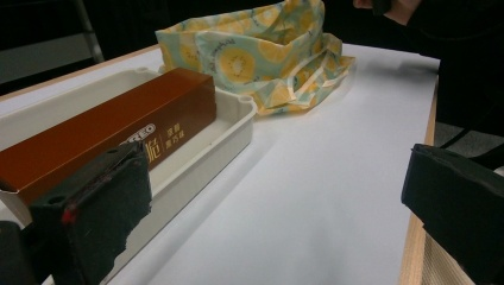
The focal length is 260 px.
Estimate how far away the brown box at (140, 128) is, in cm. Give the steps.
Actual size ≈ 18.6 cm
Edge pixels: (8, 191), (215, 93)
Size in the image = √((215 − 8)² + (191 − 93)²) = 229 px
Depth = focal length × actual size / size in the image = 260 × 18.6 / 229 = 21.1 cm
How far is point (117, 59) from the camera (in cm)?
50.2
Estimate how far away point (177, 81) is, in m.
0.263
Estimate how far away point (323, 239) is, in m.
0.183
